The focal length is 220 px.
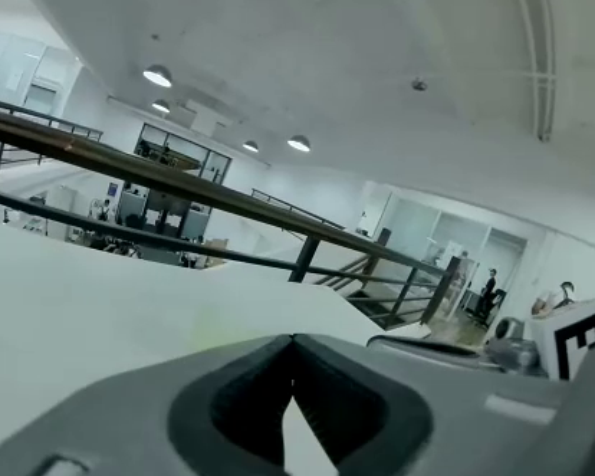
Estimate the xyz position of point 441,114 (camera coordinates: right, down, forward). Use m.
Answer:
(2.563, -2.170, 3.129)

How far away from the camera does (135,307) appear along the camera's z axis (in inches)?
14.46

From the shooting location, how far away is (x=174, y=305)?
0.438 meters

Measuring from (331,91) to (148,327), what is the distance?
467.6 centimetres

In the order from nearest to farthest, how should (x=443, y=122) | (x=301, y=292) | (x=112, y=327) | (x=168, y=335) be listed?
1. (x=112, y=327)
2. (x=168, y=335)
3. (x=301, y=292)
4. (x=443, y=122)

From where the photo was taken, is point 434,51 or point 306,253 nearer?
point 306,253

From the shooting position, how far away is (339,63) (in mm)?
2987

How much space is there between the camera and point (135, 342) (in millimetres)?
295

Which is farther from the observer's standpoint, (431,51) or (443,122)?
(443,122)

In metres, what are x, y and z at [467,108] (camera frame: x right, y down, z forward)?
(2.780, -2.084, 2.693)

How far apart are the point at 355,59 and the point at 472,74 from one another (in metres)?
1.733

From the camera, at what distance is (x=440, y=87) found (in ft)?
8.414

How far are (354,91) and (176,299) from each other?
4.431 m

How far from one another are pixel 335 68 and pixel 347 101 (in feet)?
2.875

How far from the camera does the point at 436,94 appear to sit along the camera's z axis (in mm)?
2760

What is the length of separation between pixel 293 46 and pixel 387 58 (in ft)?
4.954

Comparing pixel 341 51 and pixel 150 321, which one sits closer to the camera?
pixel 150 321

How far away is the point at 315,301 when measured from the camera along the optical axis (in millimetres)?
805

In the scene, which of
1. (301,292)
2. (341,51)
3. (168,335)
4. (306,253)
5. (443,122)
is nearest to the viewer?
(168,335)

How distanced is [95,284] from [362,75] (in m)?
4.204

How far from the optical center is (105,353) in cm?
24.3

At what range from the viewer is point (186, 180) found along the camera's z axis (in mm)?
612

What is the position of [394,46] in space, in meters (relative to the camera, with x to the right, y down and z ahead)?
(1.351, -2.623, 2.260)
